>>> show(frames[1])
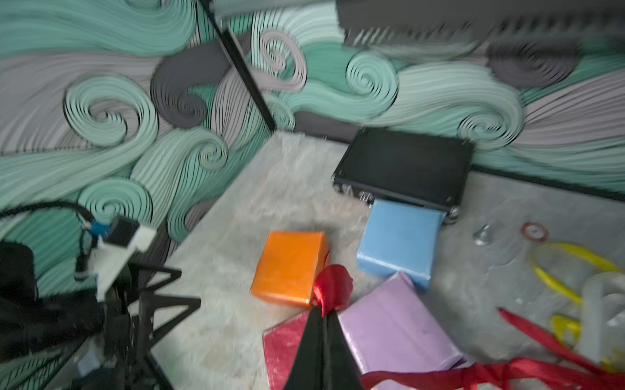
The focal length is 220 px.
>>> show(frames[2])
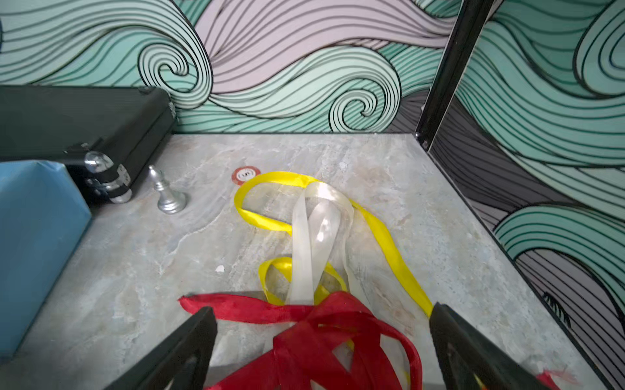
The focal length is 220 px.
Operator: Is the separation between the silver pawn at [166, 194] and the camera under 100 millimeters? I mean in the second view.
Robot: No
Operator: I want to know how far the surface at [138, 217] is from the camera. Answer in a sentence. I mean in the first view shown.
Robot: The surface at [138, 217] has a depth from the camera of 626 millimeters.
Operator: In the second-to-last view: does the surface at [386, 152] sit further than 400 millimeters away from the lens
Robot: Yes
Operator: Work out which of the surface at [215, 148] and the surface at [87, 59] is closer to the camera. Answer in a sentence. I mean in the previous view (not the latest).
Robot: Comparing how far the surface at [215, 148] and the surface at [87, 59] are from the camera, the nearer is the surface at [87, 59].
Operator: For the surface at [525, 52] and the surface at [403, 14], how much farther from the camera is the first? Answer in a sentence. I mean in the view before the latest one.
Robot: The difference in camera distance, the surface at [525, 52] minus the surface at [403, 14], is 85 millimeters.
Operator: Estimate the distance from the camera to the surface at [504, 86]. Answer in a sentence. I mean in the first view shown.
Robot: The distance between the lens and the surface at [504, 86] is 426 millimeters.
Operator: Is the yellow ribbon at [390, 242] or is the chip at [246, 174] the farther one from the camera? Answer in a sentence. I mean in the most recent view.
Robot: Between the yellow ribbon at [390, 242] and the chip at [246, 174], the greater distance from the camera belongs to the chip.
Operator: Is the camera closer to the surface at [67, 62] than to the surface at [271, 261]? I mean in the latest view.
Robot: No
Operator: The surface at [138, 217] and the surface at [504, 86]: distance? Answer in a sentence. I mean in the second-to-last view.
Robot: Measured point to point, the surface at [138, 217] and the surface at [504, 86] are 935 millimeters apart.
